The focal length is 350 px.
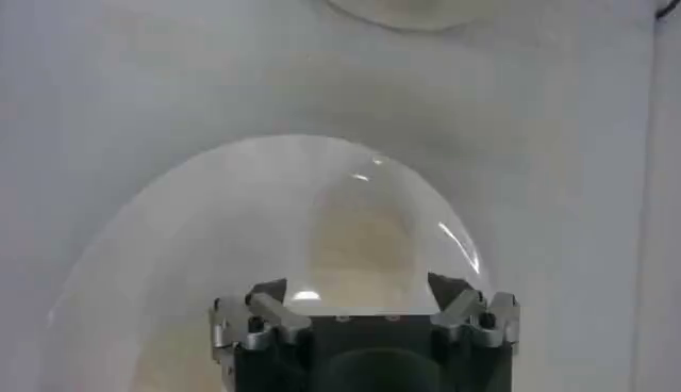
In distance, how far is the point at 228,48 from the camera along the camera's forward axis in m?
0.253

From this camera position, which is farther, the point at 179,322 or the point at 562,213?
the point at 562,213

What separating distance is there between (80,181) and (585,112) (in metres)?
0.432

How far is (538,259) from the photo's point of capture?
0.315 meters

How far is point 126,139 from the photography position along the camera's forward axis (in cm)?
23.3

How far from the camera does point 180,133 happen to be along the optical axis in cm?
24.2

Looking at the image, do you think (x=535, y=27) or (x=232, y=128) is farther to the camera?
(x=535, y=27)

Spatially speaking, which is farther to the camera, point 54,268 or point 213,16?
point 213,16

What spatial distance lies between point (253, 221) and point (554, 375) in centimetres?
30.4

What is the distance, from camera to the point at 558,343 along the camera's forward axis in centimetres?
31.7

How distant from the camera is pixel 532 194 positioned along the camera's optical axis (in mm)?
317

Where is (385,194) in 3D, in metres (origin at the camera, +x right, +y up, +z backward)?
(0.032, 0.005, -0.263)

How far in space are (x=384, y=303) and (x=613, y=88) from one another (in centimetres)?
31.8

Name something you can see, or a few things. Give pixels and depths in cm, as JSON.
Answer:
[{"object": "plate", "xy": [161, 266], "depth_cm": 22.9}, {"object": "pale bun", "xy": [362, 250], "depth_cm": 26.7}]

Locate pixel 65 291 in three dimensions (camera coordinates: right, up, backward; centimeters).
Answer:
(-16.7, -5.4, -20.6)

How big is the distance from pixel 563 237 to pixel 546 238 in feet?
0.065

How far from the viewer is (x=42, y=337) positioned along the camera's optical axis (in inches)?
8.48

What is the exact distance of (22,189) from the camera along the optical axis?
8.54 inches
